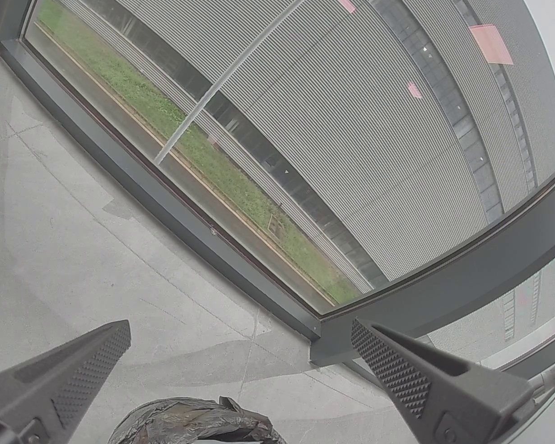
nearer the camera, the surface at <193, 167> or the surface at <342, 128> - The surface at <342, 128>.
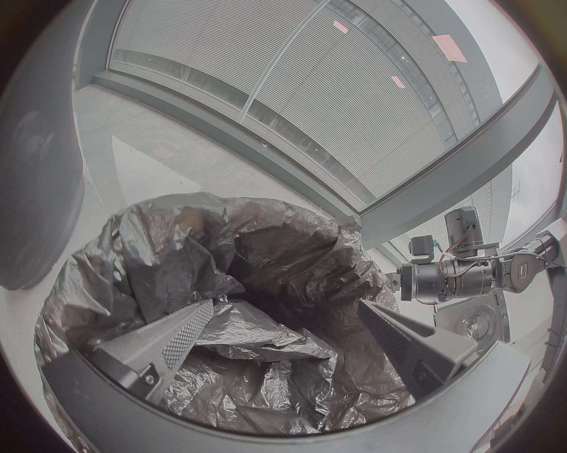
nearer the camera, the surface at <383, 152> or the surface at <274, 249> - The surface at <274, 249>.
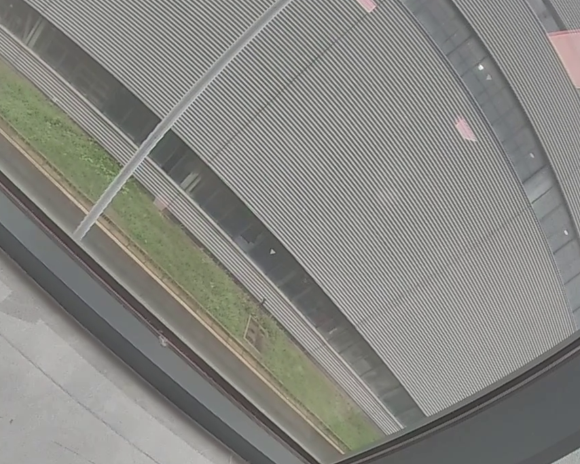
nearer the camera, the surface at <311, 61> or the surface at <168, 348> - The surface at <311, 61>.
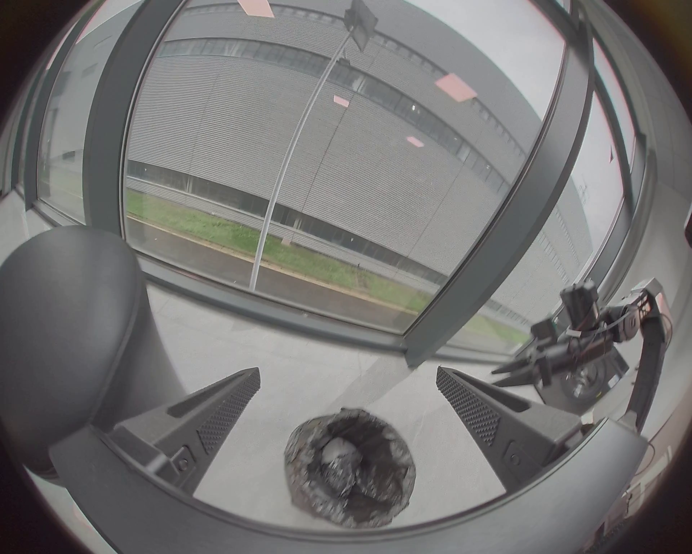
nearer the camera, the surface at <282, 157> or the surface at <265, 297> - The surface at <282, 157>.
